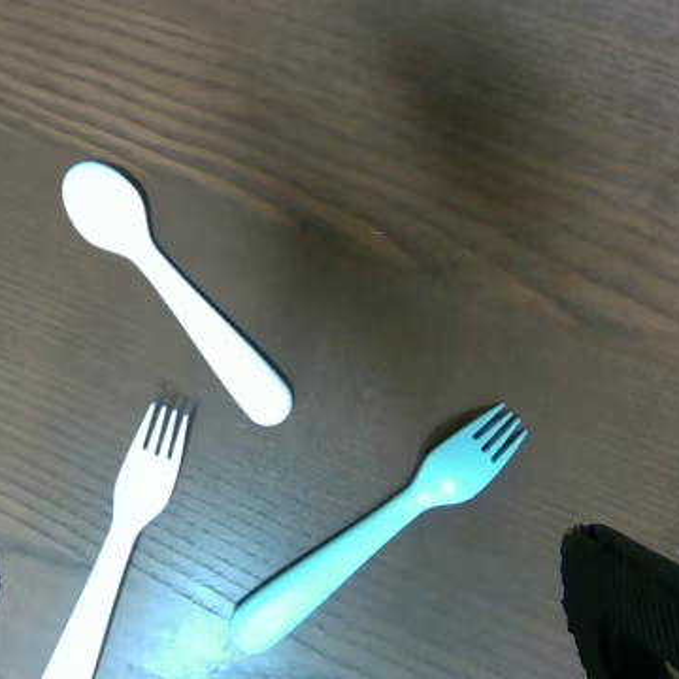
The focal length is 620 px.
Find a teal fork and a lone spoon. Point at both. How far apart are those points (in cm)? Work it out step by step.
Teal fork: at (389, 529), depth ≈ 27.0 cm
Lone spoon: at (174, 283), depth ≈ 29.1 cm
Gap in the image plane ≈ 14.7 cm
Depth gap = 29.1 − 27.0 = 2.1 cm
Total distance = √(gap in the image plane² + depth gap²) = √(14.7² + 2.1²) = 14.8 cm
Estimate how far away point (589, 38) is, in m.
0.29
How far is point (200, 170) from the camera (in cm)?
30.0
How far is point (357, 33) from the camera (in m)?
0.30
